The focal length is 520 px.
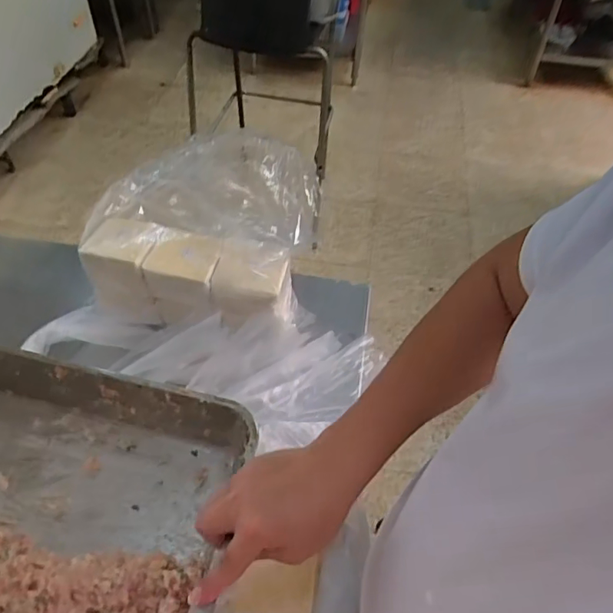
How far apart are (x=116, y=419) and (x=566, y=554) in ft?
1.901

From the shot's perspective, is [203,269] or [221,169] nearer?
[203,269]

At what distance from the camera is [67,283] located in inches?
35.56

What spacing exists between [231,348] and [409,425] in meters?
0.323

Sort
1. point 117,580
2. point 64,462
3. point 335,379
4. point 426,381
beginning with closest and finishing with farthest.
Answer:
point 426,381 → point 117,580 → point 64,462 → point 335,379

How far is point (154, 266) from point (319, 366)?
269 millimetres

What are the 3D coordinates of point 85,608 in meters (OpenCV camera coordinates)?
(-0.219, 0.299, 0.514)

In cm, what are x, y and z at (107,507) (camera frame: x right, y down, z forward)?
(-24.0, 24.3, 62.7)

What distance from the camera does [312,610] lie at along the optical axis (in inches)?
21.97

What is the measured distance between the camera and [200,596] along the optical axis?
0.422m

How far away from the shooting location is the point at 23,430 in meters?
0.679

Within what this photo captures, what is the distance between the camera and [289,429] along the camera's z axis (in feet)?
2.176

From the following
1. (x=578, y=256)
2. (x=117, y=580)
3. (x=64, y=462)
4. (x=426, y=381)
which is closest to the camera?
(x=578, y=256)

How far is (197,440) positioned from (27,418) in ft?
0.757

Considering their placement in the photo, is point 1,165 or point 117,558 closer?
point 117,558

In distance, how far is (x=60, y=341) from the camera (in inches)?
28.08

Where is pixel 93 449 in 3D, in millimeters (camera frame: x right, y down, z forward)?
(-275, 185, 669)

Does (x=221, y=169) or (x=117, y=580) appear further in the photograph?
(x=221, y=169)

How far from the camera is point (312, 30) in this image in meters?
2.364

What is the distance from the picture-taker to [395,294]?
230.9 cm

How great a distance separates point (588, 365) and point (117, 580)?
0.500 meters

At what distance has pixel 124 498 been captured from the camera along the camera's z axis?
25.00 inches

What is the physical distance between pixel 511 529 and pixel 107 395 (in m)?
0.526
